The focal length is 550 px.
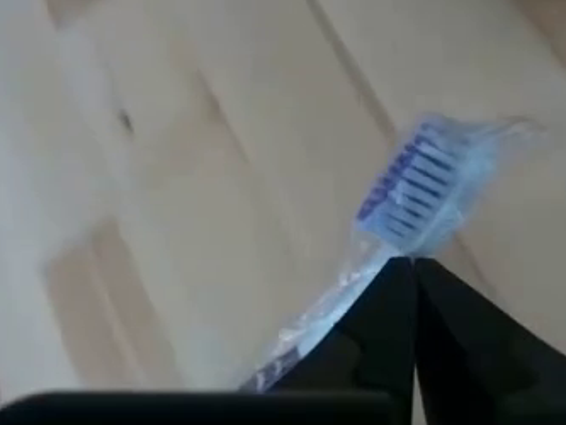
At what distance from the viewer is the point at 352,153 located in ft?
0.498

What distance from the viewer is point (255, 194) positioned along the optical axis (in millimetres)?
166

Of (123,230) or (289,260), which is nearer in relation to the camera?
(289,260)

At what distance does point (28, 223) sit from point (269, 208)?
99 mm

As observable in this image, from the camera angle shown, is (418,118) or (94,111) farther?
(94,111)

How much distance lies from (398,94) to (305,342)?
0.239 ft

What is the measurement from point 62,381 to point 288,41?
0.439 ft

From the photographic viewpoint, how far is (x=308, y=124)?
0.523ft

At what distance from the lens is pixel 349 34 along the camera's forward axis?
155mm

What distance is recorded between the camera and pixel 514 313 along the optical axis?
5.05 inches

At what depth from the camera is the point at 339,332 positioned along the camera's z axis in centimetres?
7.3

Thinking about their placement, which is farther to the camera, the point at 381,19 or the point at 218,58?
the point at 218,58

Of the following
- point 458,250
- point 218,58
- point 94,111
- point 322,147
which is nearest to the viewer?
point 458,250

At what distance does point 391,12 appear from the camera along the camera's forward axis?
5.88 inches

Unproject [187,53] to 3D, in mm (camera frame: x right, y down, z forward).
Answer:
(-30, -52, 183)

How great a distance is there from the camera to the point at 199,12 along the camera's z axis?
182 millimetres

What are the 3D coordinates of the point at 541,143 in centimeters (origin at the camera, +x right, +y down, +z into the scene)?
(6.3, -1.7, 12.8)

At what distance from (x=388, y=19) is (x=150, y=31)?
85 mm

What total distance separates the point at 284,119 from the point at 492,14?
6.5cm

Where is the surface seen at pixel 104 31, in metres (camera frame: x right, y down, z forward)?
(-0.062, -0.064, 0.202)

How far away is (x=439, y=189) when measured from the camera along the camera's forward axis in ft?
0.449

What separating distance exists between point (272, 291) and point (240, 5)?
0.089 meters

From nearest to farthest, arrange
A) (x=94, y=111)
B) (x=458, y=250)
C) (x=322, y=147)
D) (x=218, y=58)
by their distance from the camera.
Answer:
(x=458, y=250) < (x=322, y=147) < (x=218, y=58) < (x=94, y=111)
